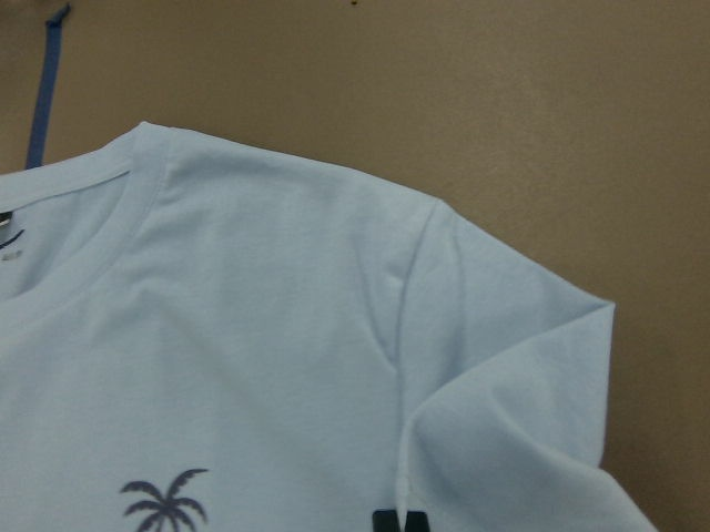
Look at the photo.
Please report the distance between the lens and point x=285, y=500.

approx. 21.2 cm

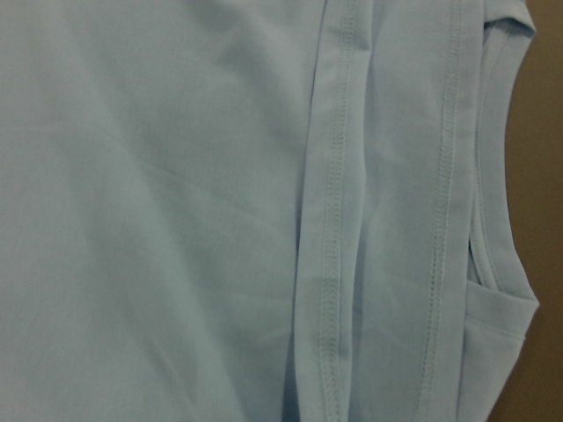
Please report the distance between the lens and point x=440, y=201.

approx. 21.6 cm

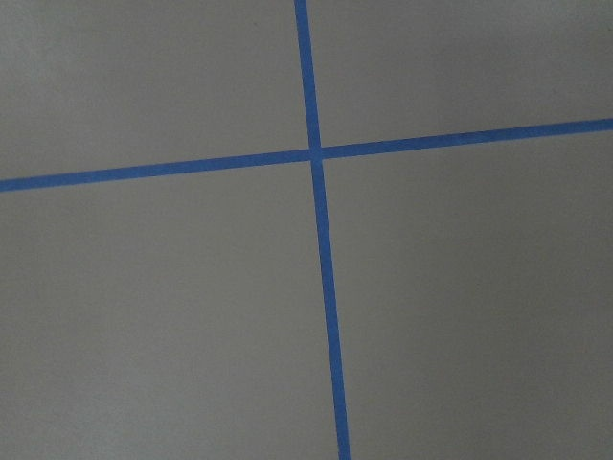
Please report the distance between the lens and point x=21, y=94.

approx. 37.2 cm

